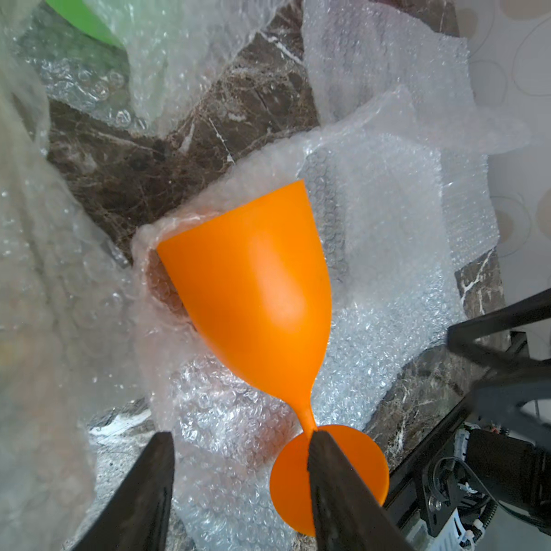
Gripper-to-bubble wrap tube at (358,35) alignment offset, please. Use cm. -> Right: 12.7 centimetres, up: 15.3 centimetres.
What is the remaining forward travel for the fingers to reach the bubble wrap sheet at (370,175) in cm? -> 26.0 centimetres.
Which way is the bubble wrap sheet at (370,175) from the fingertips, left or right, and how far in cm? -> Right: 13.4 centimetres.
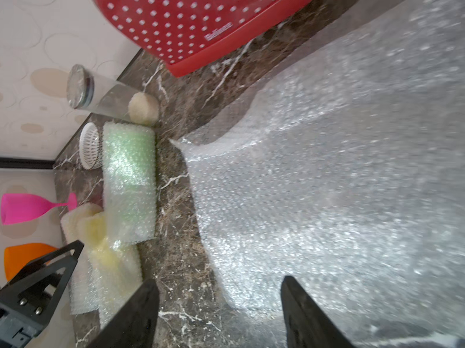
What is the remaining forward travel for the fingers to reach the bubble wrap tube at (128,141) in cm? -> 30.2 centimetres.
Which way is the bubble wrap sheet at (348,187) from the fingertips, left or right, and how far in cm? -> Right: 15.6 centimetres.
